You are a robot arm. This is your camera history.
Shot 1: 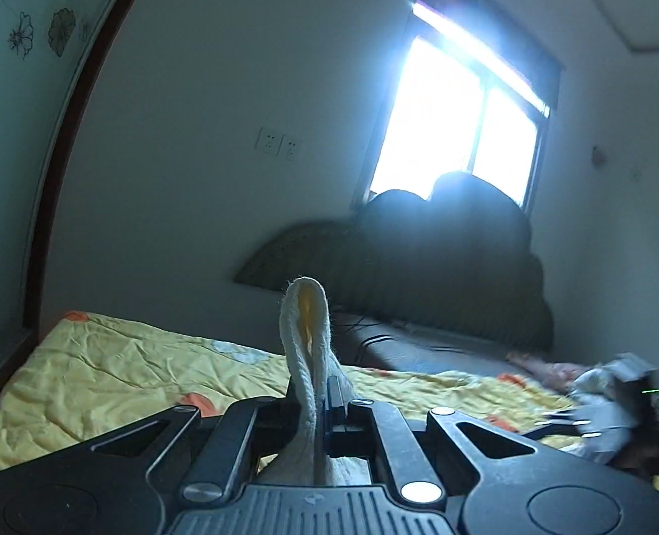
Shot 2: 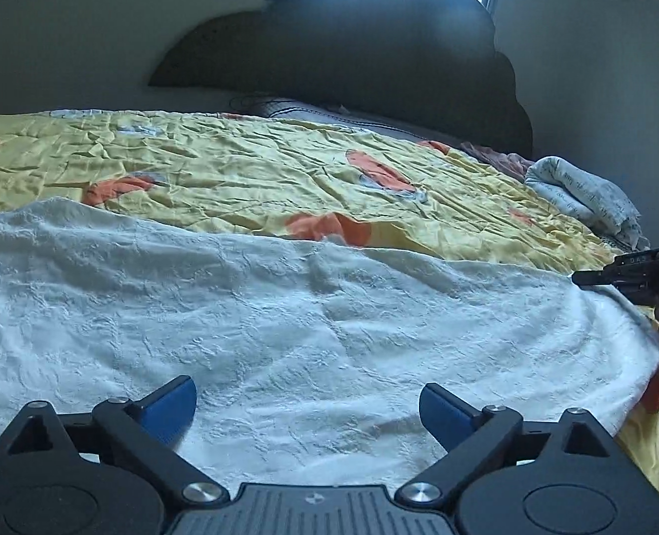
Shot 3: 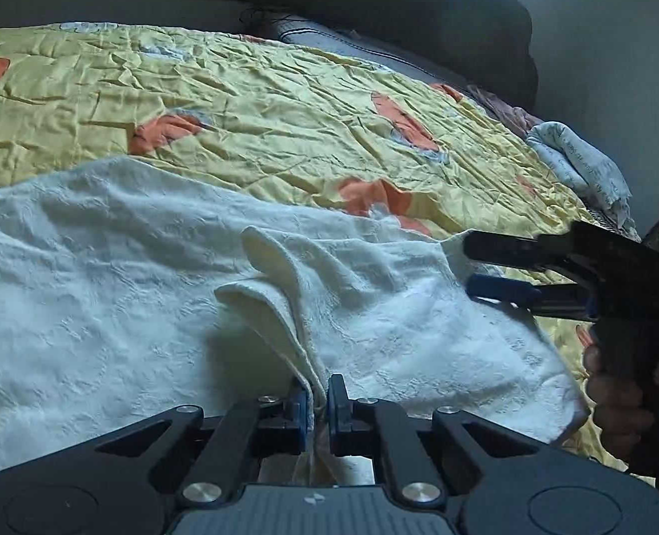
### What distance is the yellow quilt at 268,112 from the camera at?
0.37 m

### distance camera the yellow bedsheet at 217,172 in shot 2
0.37 m

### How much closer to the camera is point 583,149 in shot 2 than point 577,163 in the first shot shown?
0.35 m

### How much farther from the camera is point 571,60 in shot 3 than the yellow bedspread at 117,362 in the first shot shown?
1.27 m

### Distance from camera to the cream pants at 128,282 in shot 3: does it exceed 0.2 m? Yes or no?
No

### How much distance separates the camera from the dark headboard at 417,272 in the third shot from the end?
1.58 m

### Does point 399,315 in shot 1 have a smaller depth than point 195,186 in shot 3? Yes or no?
No

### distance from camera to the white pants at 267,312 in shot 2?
0.17 m

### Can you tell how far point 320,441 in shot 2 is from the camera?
0.12 m

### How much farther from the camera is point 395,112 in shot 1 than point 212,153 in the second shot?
1.10 m

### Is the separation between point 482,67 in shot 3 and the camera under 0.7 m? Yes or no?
No

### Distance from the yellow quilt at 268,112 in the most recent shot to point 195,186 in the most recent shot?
0.19 m

